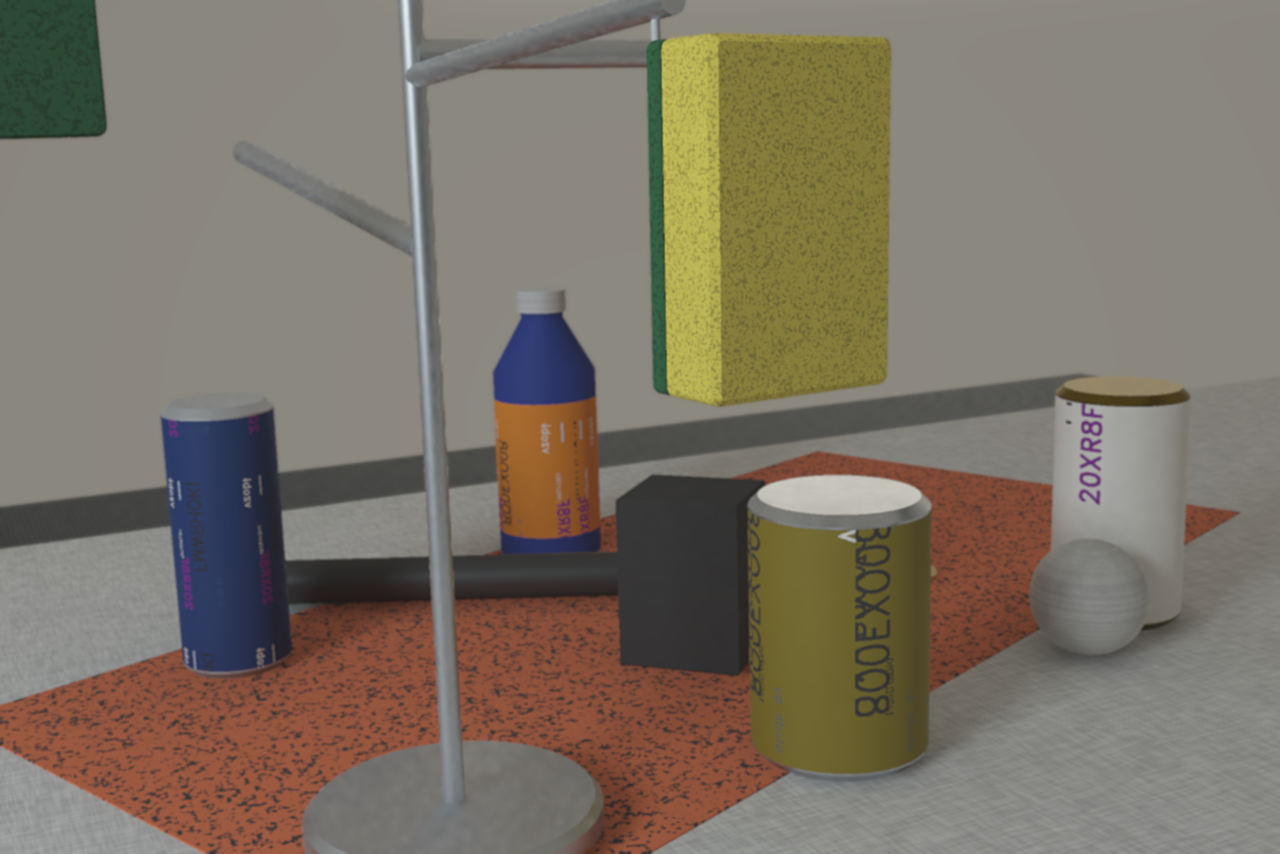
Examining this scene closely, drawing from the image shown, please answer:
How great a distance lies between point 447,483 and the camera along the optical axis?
20.91 inches

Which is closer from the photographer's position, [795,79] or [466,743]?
[795,79]

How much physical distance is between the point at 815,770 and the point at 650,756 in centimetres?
7.2

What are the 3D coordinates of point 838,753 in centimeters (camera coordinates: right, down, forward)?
(7.8, 12.9, 58.6)

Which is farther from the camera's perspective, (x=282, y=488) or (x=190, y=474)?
(x=282, y=488)

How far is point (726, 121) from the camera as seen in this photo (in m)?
0.37

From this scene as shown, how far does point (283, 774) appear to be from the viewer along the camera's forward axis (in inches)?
24.17

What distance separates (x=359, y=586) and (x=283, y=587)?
90mm

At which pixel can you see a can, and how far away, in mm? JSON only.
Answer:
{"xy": [1125, 476], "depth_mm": 738}

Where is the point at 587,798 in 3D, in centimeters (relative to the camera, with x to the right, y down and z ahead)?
(-2.0, 13.8, 55.2)

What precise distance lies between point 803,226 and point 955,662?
0.39m

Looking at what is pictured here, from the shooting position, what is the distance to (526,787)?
56.3 centimetres

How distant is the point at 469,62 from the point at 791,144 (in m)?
0.13

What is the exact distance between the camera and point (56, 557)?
0.95 m

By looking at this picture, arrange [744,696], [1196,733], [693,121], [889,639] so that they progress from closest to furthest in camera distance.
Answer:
1. [693,121]
2. [889,639]
3. [1196,733]
4. [744,696]

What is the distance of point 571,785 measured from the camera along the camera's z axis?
22.20 inches

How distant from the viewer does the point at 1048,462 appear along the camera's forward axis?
113.8cm

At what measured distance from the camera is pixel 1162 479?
0.74m

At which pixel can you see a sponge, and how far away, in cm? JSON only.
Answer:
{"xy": [768, 214], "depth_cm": 38.1}
